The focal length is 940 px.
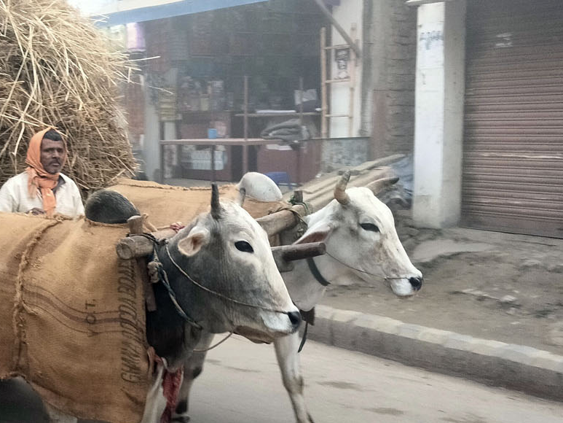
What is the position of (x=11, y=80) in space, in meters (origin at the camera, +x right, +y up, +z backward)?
(-1.51, 0.73, -5.13)

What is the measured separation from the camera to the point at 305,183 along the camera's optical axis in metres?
11.8

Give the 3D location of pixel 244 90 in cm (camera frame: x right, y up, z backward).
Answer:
(-56, 182, -1407)

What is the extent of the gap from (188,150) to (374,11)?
14.9ft

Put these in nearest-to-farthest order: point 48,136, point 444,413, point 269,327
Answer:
point 269,327 → point 48,136 → point 444,413

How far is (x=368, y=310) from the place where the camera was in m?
8.37

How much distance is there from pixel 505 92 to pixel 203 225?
7200mm

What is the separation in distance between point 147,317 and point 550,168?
6.86m

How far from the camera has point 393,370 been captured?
23.0ft

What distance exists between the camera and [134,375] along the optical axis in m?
3.37

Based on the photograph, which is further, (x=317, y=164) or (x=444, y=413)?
(x=317, y=164)

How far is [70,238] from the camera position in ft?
11.9

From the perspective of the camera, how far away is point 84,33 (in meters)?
5.80

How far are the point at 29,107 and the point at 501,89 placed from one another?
6.20 metres

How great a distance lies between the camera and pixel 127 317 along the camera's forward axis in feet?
11.1

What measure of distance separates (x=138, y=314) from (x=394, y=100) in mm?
8574

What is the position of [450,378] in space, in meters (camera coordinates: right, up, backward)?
(1.20, -1.20, -6.81)

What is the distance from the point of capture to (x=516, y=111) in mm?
9874

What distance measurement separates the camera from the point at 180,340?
3.57 m

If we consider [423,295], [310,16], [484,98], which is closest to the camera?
[423,295]

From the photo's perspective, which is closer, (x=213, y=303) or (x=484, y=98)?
(x=213, y=303)

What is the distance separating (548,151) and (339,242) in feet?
18.0

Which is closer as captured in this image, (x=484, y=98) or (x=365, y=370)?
(x=365, y=370)
